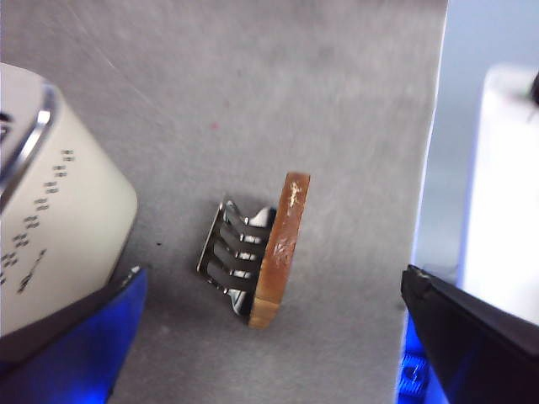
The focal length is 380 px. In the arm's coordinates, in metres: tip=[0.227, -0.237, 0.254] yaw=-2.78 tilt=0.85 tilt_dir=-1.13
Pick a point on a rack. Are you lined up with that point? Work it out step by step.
Rack: pixel (229, 257)
Spot straight below the gripper: (304, 358)
Gap right in the image: about -0.072 m
Gap up in the image: about 0.097 m
Image right, in the arm's axes = (cos(yaw), sin(yaw)) = (cos(-2.78), sin(-2.78)) = (-0.935, -0.354)
Image up, in the arm's axes = (-sin(yaw), cos(yaw)) = (0.354, -0.935)
Move = gap right * image right + gap up * image up = -0.072 * (-0.935, -0.354) + 0.097 * (0.354, -0.935) = (0.102, -0.065) m
Target = tip + move = (0.227, -0.237) + (0.102, -0.065) = (0.329, -0.302) m
Length of the move = sqrt(0.102^2 + (-0.065)^2) = 0.121 m
Lined up (within 0.02 m)? 0.121 >= 0.02, so no
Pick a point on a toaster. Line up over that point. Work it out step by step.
Toaster: pixel (59, 219)
Spot straight below the gripper: (304, 358)
Gap right in the image: about -0.171 m
Gap up in the image: about 0.085 m
Image right, in the arm's axes = (cos(yaw), sin(yaw)) = (cos(-2.78), sin(-2.78)) = (-0.935, -0.354)
Image up, in the arm's axes = (-sin(yaw), cos(yaw)) = (0.354, -0.935)
Move = gap right * image right + gap up * image up = -0.171 * (-0.935, -0.354) + 0.085 * (0.354, -0.935) = (0.190, -0.019) m
Target = tip + move = (0.227, -0.237) + (0.190, -0.019) = (0.417, -0.256) m
Length of the move = sqrt(0.190^2 + (-0.019)^2) = 0.191 m
Lined up before the move (within 0.02 m)? 0.191 >= 0.02, so no
